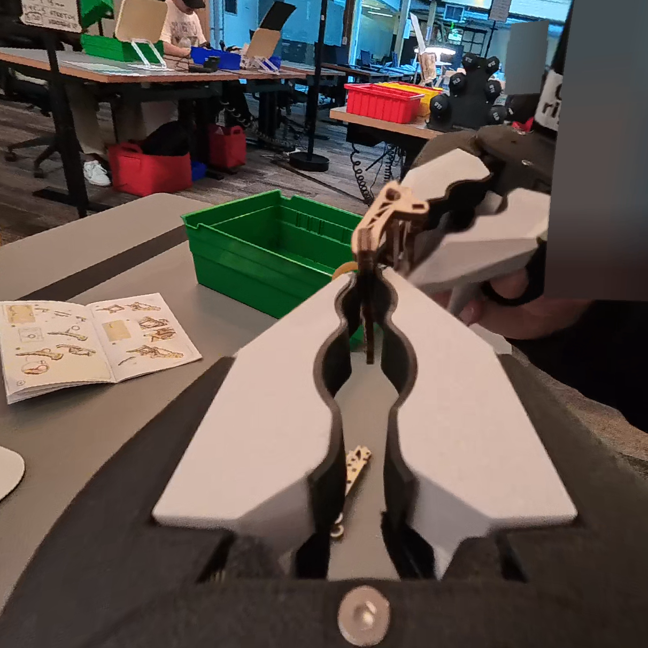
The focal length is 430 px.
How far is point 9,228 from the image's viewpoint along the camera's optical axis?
227.4cm

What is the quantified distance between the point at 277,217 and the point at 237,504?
0.729 meters

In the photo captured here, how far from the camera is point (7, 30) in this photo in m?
2.553

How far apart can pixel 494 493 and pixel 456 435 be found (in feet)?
0.040

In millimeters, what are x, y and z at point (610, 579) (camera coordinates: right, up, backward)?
(38, -33, -53)

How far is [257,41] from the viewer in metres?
3.334

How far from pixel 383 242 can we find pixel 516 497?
94 mm

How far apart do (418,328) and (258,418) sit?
0.142ft

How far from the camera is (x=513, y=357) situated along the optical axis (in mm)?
91

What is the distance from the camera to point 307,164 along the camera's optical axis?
3845mm

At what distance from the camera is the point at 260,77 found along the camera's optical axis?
10.542 feet

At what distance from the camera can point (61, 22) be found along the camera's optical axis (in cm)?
149.1

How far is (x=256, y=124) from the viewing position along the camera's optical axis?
4674mm

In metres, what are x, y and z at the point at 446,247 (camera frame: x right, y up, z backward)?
(0.046, 0.029, -0.153)

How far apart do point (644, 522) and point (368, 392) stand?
1.426ft

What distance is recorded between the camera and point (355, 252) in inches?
4.99

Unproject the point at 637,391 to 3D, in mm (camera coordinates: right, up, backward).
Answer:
(234, -49, -298)
